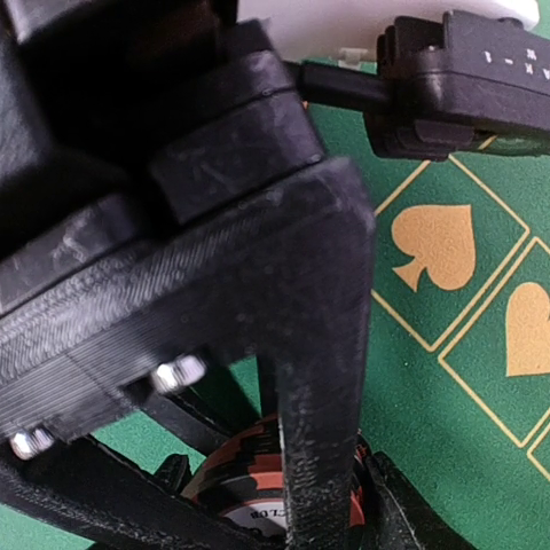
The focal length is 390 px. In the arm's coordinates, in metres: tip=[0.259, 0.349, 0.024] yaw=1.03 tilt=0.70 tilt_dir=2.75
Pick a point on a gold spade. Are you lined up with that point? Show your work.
Gold spade: pixel (434, 234)
Going straight down, the gripper lands at: (277, 473)
Gap right in the image: about 0.050 m
Gap up in the image: about 0.068 m
Image right, in the arm's axes = (cos(yaw), sin(yaw)) = (cos(1.03), sin(1.03)) = (0.515, 0.857)
Image up, in the arm's axes = (-sin(yaw), cos(yaw)) = (-0.857, 0.515)
Move = gap right * image right + gap up * image up = 0.050 * (0.515, 0.857) + 0.068 * (-0.857, 0.515) = (-0.033, 0.078) m
Goal = tip + move = (0.259, 0.349) + (-0.033, 0.078) = (0.226, 0.427) m
Length of the move = sqrt((-0.033)^2 + 0.078^2) = 0.085 m
Lined up (within 0.02 m)? 0.085 >= 0.02, so no
